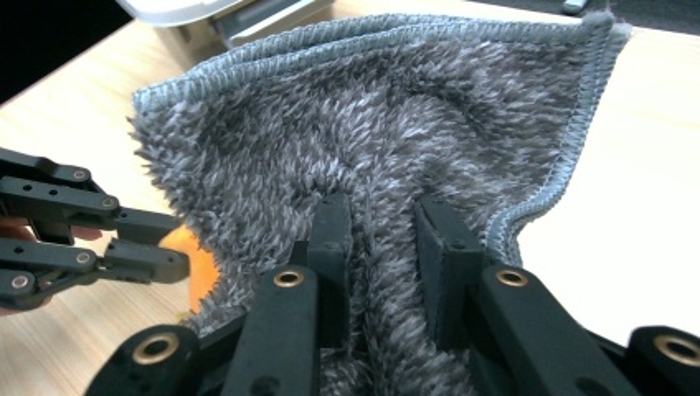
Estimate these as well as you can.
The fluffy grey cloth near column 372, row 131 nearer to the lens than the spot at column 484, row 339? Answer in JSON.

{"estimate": false}

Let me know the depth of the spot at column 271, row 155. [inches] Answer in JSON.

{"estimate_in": 3.9}

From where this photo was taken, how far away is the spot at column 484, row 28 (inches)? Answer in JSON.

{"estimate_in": 3.8}

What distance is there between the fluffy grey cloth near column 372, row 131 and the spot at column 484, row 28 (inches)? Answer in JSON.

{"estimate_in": 1.6}

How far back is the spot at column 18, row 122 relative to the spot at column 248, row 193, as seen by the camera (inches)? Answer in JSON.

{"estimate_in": 13.0}

